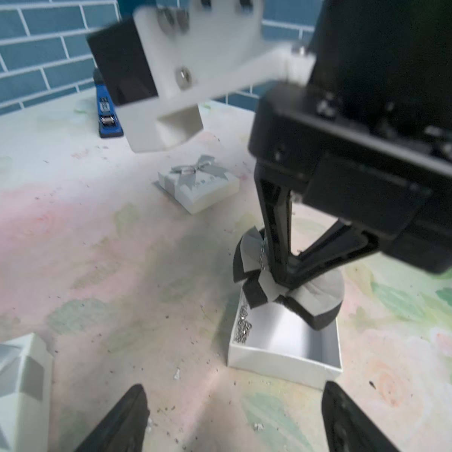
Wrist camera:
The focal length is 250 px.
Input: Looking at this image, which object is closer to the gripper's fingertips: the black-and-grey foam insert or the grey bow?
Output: The black-and-grey foam insert.
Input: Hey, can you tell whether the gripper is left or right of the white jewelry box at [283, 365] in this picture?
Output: Left.
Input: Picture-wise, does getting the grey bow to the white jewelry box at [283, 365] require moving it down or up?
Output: Down.
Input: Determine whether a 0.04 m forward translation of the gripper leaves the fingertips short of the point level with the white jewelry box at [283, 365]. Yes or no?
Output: Yes.
